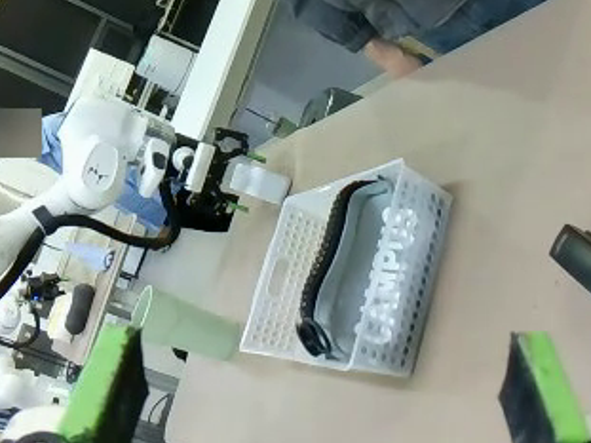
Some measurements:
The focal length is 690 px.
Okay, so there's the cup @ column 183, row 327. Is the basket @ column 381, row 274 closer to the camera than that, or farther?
Closer

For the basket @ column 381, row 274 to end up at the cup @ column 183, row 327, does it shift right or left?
Left

